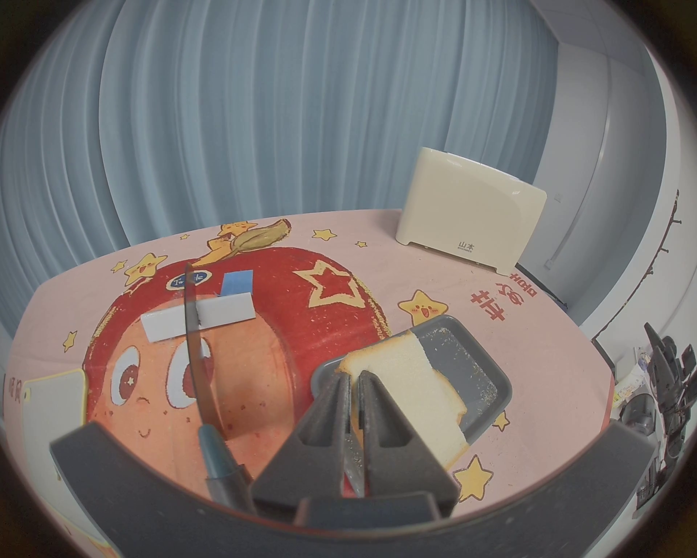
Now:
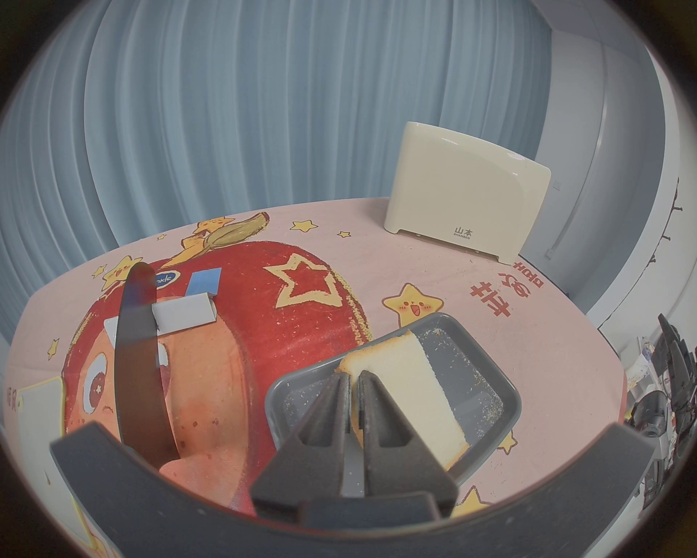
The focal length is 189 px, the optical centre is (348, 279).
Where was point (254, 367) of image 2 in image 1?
[295, 357]
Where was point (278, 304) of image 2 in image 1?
[310, 304]
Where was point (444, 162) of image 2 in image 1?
[452, 185]
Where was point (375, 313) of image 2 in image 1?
[393, 314]
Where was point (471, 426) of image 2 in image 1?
[471, 406]
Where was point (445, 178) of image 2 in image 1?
[453, 199]
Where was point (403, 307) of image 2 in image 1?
[415, 310]
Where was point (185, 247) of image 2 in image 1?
[212, 249]
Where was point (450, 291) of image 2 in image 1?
[454, 297]
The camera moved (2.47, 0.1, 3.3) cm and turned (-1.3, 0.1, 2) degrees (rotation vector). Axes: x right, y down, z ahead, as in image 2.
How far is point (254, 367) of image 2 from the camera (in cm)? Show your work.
In image 1: (295, 357)
Lens distortion: too large to triangulate
Depth ≈ 12.2 cm
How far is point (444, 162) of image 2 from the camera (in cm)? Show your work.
In image 1: (452, 185)
Lens distortion: too large to triangulate
Depth ≈ 19.8 cm
